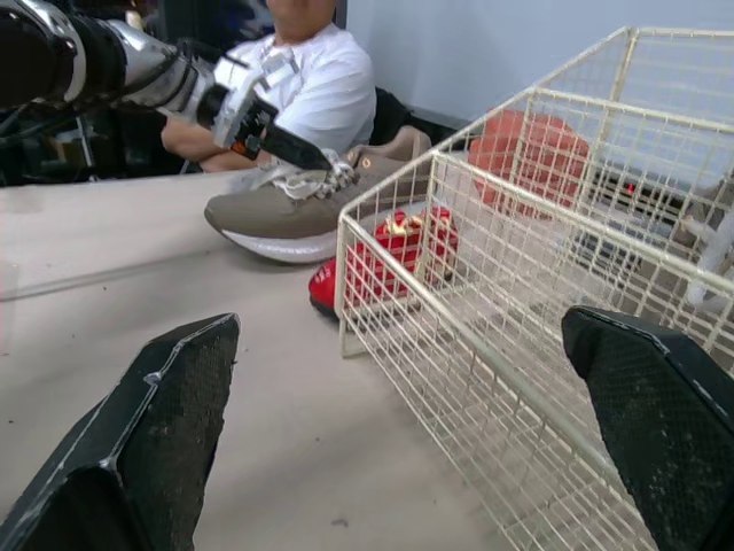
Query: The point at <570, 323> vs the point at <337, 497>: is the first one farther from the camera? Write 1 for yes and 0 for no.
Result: 0
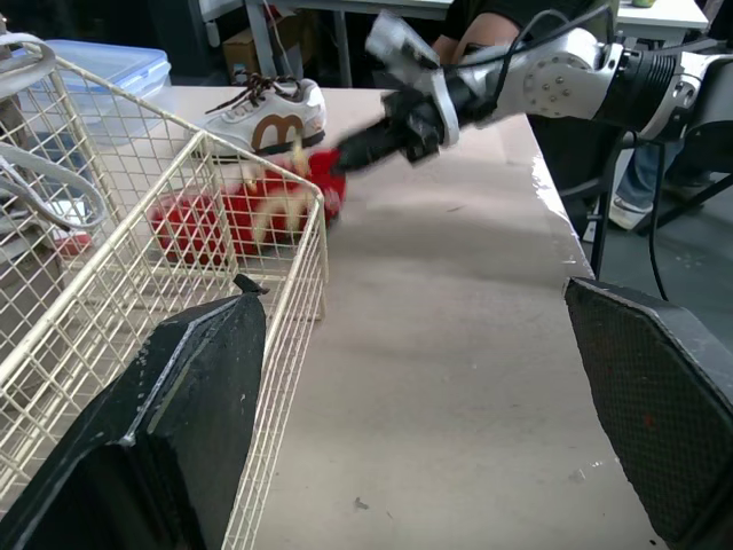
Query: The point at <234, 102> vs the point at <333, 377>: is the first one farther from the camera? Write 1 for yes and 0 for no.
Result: 1
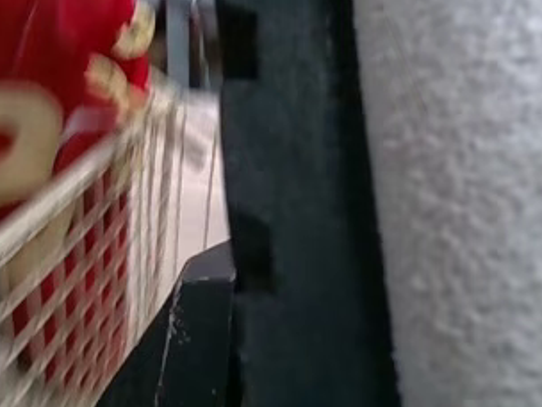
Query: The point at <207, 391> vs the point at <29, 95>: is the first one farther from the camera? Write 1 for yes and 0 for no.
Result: 0
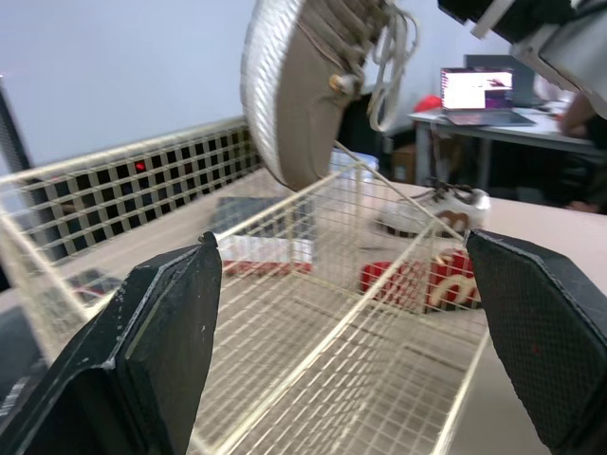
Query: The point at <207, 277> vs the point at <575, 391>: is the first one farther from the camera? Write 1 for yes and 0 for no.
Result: 1
